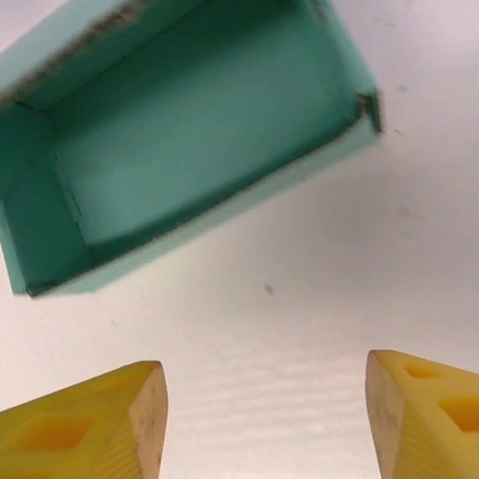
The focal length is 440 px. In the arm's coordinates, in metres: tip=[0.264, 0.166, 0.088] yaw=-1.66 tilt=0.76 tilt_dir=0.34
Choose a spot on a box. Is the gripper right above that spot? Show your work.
Box: pixel (199, 80)
Where the gripper would land: (332, 346)
Offset right in the image ≈ -0.055 m
Offset up in the image ≈ 0.116 m
Image right, in the arm's axes = (cos(yaw), sin(yaw)) = (cos(-1.66), sin(-1.66)) = (-0.089, -0.996)
Image up, in the arm's axes = (-sin(yaw), cos(yaw)) = (0.996, -0.089)
Move = offset right × image right + offset up × image up = -0.055 × (-0.089, -0.996) + 0.116 × (0.996, -0.089) = (0.120, 0.044) m
Goal = tip + move = (0.264, 0.166) + (0.120, 0.044) = (0.384, 0.210) m
Length of the move = √(0.120² + 0.044²) = 0.128 m
Lined up (within 0.02 m)? 0.128 ≥ 0.02, so no
